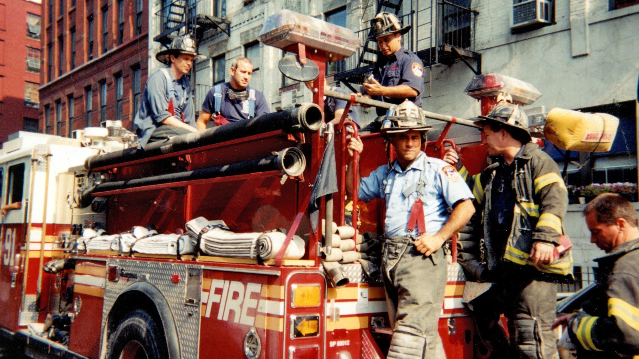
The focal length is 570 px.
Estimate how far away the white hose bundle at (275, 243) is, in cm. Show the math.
Edges: (256, 245), (304, 244)
Real size ≈ 27.4 cm
Size in pixels = sqrt((304 - 256)^2 + (245 - 244)^2) = 48 px
Distance = focal length * real size / size in pixels = 570 * 27.4 / 48 = 325.4 cm
